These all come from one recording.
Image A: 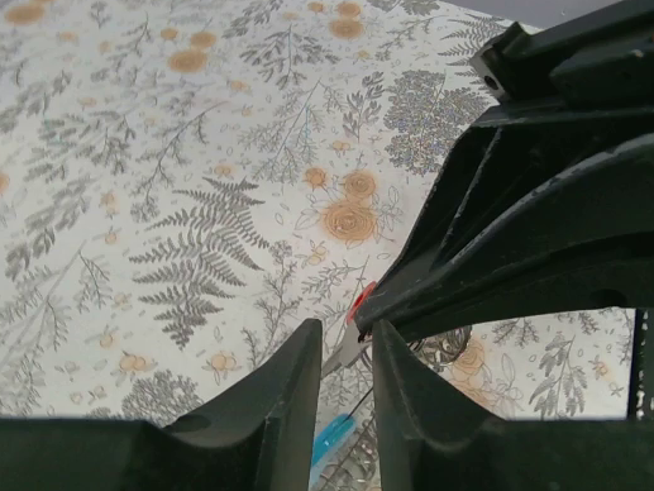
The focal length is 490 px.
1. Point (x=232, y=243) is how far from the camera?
Close to 39.1 cm.
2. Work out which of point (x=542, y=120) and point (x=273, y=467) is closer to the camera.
Going with point (x=273, y=467).
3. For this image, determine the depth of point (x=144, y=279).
Its depth is about 37.1 cm.
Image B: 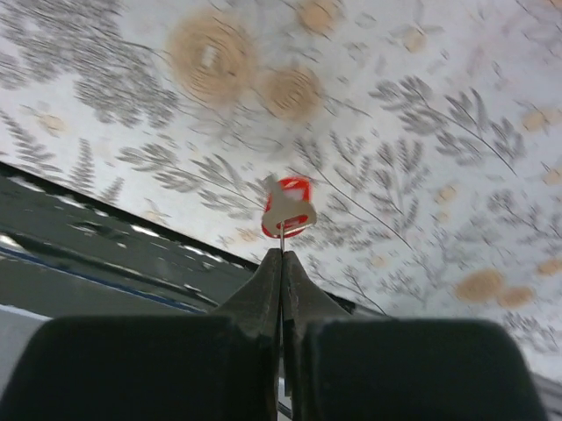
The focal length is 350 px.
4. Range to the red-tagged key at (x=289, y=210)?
Depth: 16.2 cm.
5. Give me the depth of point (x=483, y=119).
I'd say 18.9 cm.
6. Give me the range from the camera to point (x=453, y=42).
About 16.5 cm.
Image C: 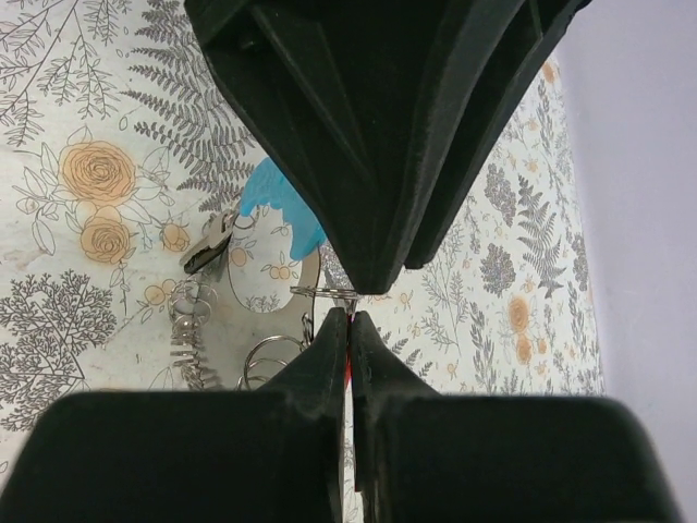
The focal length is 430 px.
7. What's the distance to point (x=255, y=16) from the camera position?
Roughly 8.4 cm.
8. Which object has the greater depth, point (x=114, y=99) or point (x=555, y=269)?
Point (x=555, y=269).
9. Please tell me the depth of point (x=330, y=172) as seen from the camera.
Maybe 10.7 cm.
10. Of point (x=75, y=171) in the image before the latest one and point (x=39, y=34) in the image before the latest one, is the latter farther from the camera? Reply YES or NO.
NO
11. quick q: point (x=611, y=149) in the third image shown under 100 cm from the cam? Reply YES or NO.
YES
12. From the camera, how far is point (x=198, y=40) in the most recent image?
Roughly 9.6 cm from the viewpoint.
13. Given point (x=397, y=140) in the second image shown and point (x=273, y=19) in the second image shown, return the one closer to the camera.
Point (x=273, y=19) in the second image shown, by the look of it.
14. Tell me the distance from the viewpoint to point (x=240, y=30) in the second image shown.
It's roughly 15.7 cm from the lens.
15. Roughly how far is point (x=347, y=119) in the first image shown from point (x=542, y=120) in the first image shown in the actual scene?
Approximately 36.6 cm.
